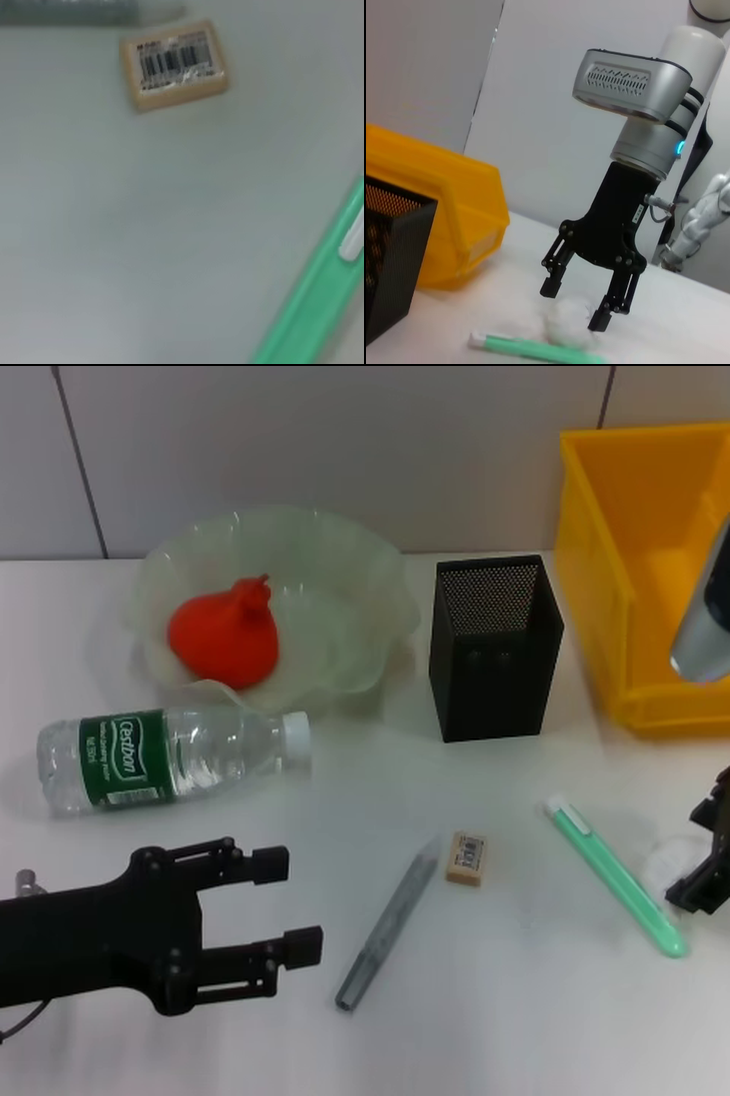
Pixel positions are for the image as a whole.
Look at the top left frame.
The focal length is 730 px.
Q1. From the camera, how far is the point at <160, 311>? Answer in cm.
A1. 22.3

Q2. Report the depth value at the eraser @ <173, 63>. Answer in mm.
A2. 229

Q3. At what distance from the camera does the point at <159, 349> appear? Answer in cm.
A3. 22.0

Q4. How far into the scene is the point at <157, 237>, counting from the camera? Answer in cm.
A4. 22.8

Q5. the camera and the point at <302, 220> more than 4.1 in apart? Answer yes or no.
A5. yes

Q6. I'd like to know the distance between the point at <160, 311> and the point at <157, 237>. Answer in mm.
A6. 22

